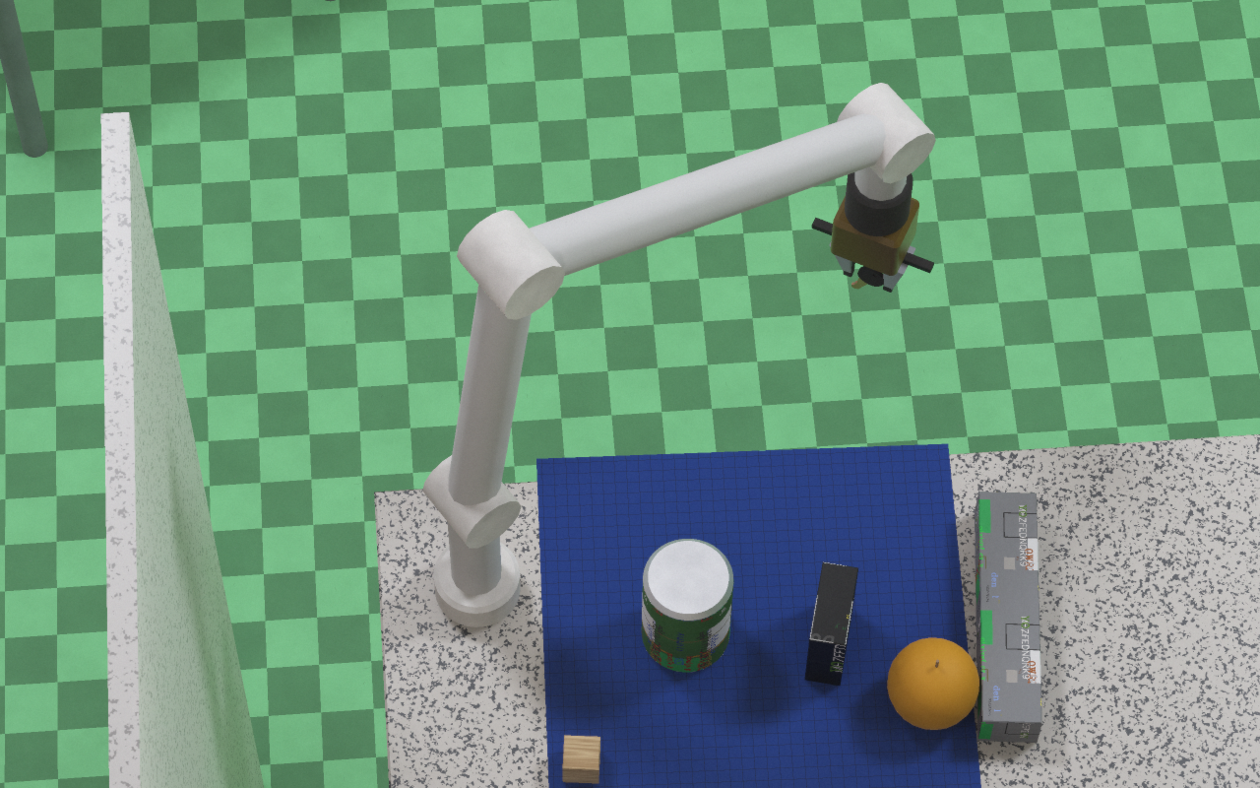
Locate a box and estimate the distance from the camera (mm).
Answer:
(831, 623), 3070 mm

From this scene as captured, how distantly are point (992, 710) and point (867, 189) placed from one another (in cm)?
43.9

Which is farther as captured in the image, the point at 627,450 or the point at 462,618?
the point at 627,450

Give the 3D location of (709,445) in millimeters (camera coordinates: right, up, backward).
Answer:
(84, -55, -3972)

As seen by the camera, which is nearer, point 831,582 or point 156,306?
point 156,306

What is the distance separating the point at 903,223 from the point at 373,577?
995 mm

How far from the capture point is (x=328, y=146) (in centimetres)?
414.6

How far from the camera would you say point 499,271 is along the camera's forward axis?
2725mm

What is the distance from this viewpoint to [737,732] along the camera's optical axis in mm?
3112

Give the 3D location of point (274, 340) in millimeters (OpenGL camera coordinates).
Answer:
(-381, 57, -4029)

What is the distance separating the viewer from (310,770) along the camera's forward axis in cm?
379.1

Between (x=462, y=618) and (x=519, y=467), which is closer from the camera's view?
(x=462, y=618)

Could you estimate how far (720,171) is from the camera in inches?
113.01

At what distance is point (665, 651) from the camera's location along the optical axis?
3.107m

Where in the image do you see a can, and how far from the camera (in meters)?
[686, 605], 3.046 meters

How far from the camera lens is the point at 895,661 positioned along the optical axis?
10.137 ft

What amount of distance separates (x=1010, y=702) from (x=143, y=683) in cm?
85.7

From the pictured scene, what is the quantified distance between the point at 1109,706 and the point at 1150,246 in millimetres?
1067

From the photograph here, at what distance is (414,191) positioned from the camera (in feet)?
13.514
